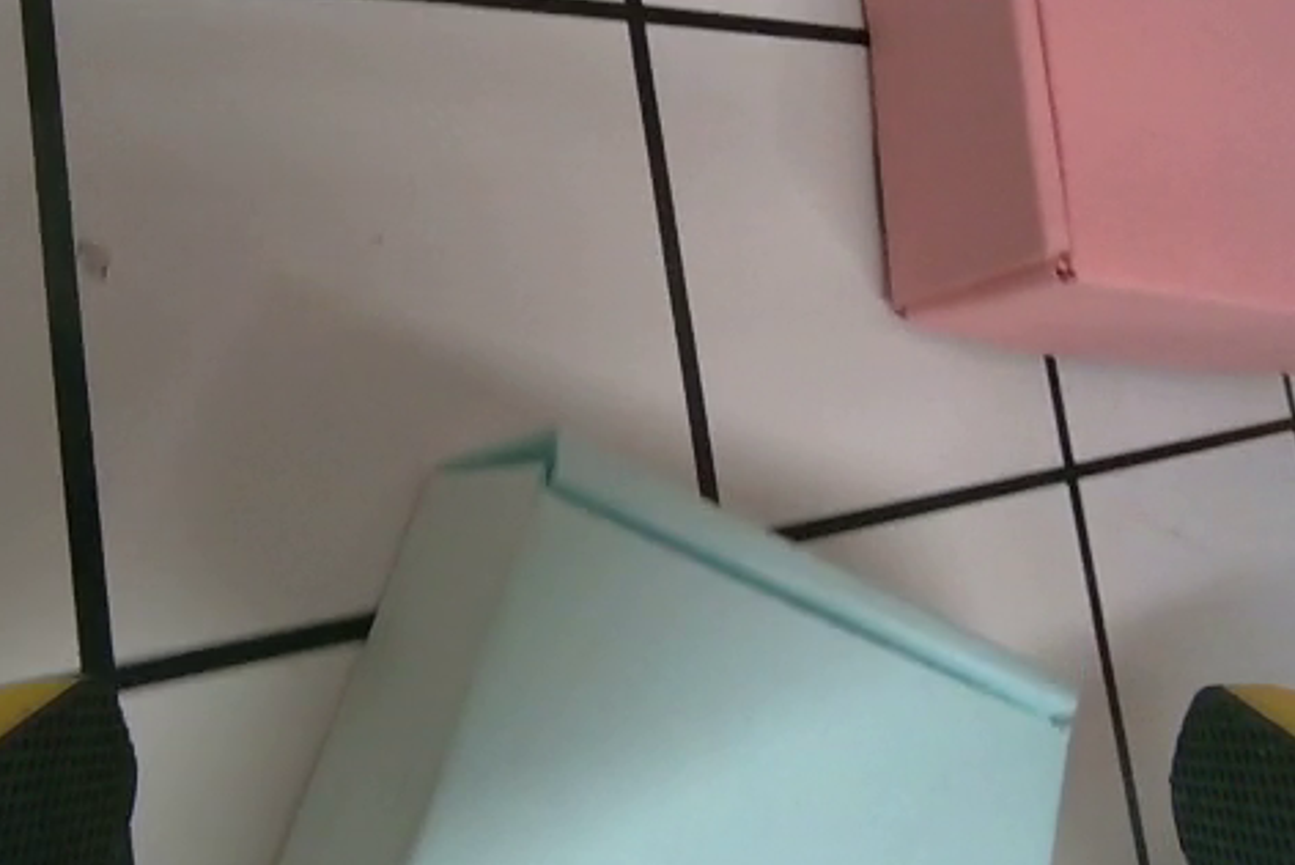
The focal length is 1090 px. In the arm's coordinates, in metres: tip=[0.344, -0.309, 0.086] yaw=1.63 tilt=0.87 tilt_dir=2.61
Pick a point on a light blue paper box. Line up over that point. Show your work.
Light blue paper box: at (646, 751)
Going straight down, the gripper lands at: (480, 699)
Offset right in the image ≈ 0.022 m
Offset up in the image ≈ -0.007 m
Image right, in the arm's axes = (cos(yaw), sin(yaw)) = (cos(1.63), sin(1.63)) = (-0.059, 0.998)
Image up, in the arm's axes = (-sin(yaw), cos(yaw)) = (-0.998, -0.059)
Move = offset right · image right + offset up · image up = 0.022 · (-0.059, 0.998) + (-0.007) · (-0.998, -0.059) = (0.006, 0.022) m
Target = tip + move = (0.344, -0.309) + (0.006, 0.022) = (0.350, -0.287) m
Length of the move = √(0.006² + 0.022²) = 0.023 m
Lined up before the move (within 0.02 m)? 0.023 ≥ 0.02, so no
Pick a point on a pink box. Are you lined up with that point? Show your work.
Pink box: at (1156, 113)
Going straight down, the gripper lands at: (480, 699)
Offset right in the image ≈ 0.136 m
Offset up in the image ≈ 0.101 m
Image right, in the arm's axes = (cos(yaw), sin(yaw)) = (cos(1.63), sin(1.63)) = (-0.059, 0.998)
Image up, in the arm's axes = (-sin(yaw), cos(yaw)) = (-0.998, -0.059)
Move = offset right · image right + offset up · image up = 0.136 · (-0.059, 0.998) + 0.101 · (-0.998, -0.059) = (-0.109, 0.130) m
Target = tip + move = (0.344, -0.309) + (-0.109, 0.130) = (0.235, -0.179) m
Length of the move = √((-0.109)² + 0.130²) = 0.170 m
Lined up (within 0.02 m)? 0.170 ≥ 0.02, so no
